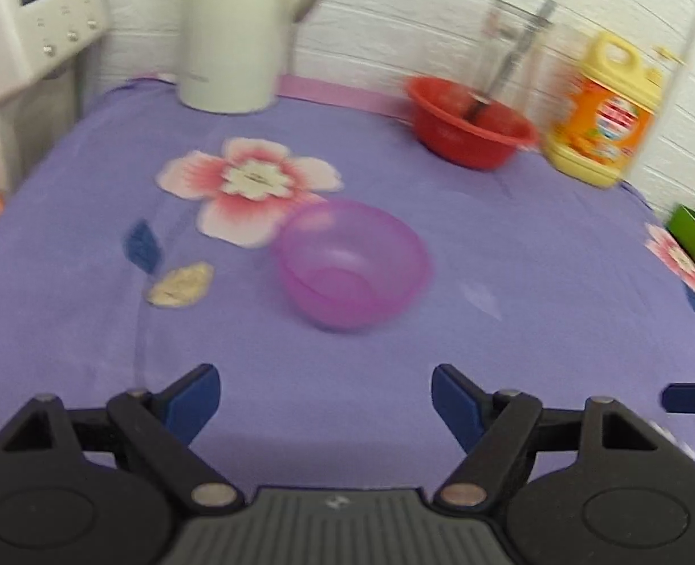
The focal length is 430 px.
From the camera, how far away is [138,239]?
0.278m

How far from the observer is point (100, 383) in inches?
7.84

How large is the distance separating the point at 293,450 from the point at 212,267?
137 millimetres

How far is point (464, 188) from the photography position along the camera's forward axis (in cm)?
44.6

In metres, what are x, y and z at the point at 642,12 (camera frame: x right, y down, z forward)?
(0.488, -0.435, 0.461)

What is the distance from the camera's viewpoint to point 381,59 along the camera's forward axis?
0.543m

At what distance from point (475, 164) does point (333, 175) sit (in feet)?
0.614

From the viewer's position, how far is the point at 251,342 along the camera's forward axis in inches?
9.67

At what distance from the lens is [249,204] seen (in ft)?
1.102

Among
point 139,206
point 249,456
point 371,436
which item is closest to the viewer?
point 249,456

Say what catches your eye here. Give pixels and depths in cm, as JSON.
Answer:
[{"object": "purple flowered tablecloth", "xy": [43, 300], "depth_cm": 22.2}, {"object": "translucent purple bowl", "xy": [354, 265], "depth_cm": 30.9}]

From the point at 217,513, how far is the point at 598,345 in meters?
0.351

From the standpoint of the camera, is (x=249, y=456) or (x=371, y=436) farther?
(x=371, y=436)

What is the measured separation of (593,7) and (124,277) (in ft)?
2.319

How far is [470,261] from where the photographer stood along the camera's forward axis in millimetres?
353

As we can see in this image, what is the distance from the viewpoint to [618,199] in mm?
577

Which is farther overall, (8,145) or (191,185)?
(8,145)

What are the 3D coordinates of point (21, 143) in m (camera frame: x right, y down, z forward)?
(-0.408, -0.170, 0.395)
